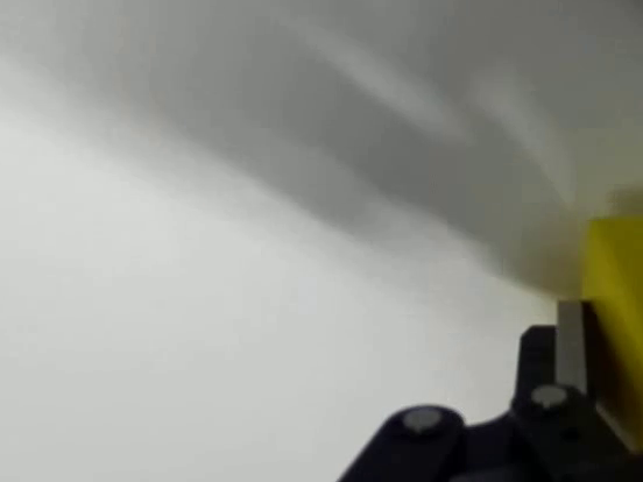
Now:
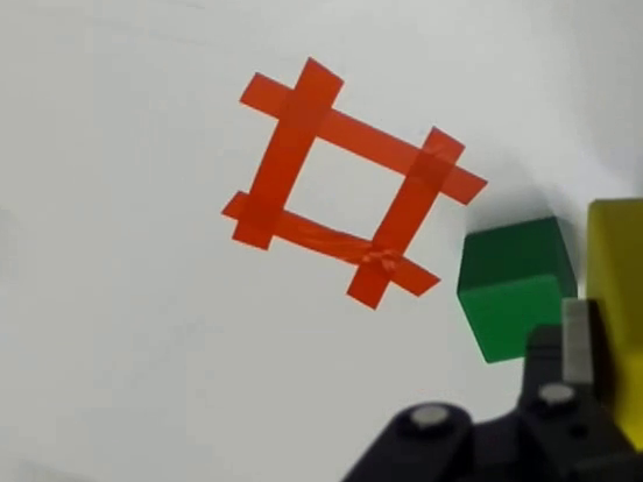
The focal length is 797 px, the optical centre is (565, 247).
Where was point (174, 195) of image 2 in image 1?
out of view
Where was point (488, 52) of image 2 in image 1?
[286, 457]
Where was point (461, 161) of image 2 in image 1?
out of view
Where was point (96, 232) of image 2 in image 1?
out of view
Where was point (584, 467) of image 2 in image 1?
on the gripper
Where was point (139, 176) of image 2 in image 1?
out of view
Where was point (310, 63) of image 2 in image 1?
out of view
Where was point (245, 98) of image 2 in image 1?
out of view
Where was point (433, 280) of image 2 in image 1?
out of view
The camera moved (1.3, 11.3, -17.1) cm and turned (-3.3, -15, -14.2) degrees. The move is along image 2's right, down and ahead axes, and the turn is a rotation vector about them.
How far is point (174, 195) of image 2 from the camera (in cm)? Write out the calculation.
Match in image 1: out of view, so can't triangulate
Depth by eye ≈ 40.0 cm
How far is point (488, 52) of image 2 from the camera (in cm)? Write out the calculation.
Match in image 1: (286, 457)
Lens distortion: small
Corrected for the turn = (286, 457) rotated by (3.3, 15, 14.2) degrees = (471, 353)
Disparity in y = 353 - 52 = 301 px
Pixels from centre = 353 - 247 = 106 px
Depth = (focal length · move down - pixels from centre · move ahead) / disparity = (797 · 11.3 - 106 · (-17.1)) / 301 = (9006.1 - (-1812.6)) / 301 = 10818.7 / 301 = 35.9 cm
